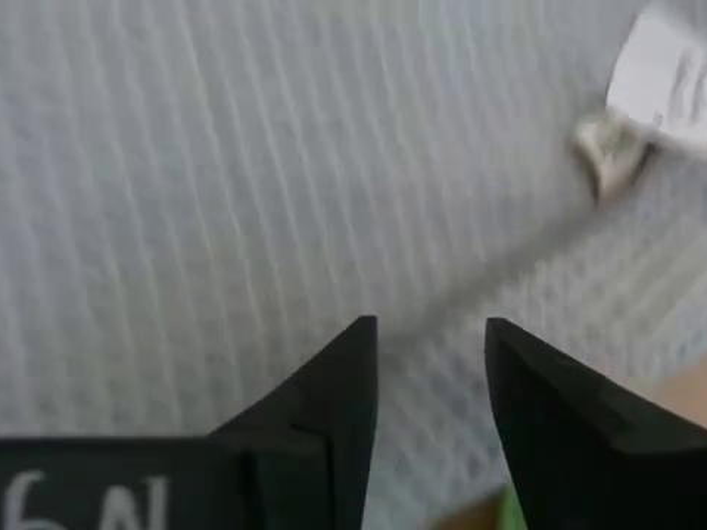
Where do I need to move, side to side and up and down, to be pointing at the white tag @ [672, 80] in cm? Needs 8.1 centimetres right and 5.7 centimetres up to point at the white tag @ [672, 80].
The white tag @ [672, 80]: how far in front of the fingers, along the direction the hand points in cm? Approx. 7.3 centimetres.
